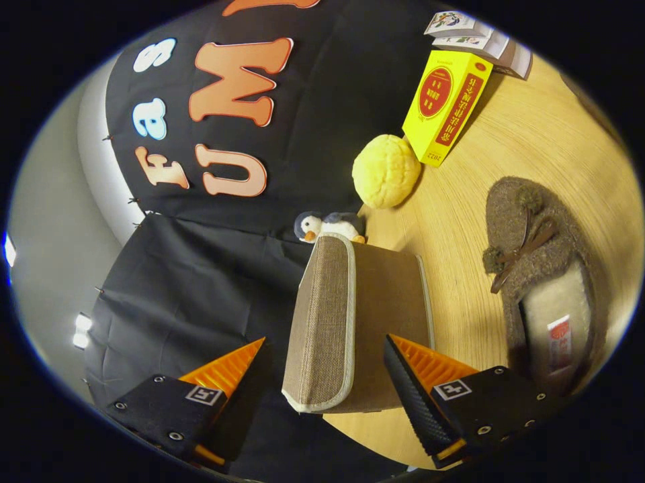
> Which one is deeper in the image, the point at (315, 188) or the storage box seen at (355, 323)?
The point at (315, 188)
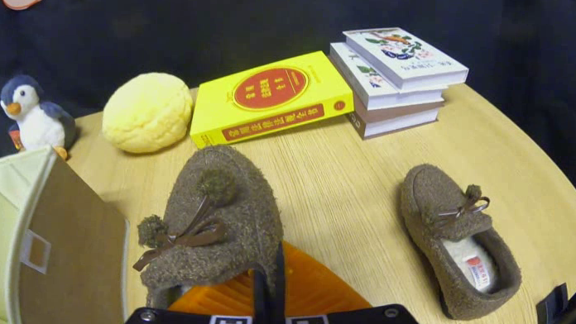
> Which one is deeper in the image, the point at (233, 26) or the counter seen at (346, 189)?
The point at (233, 26)
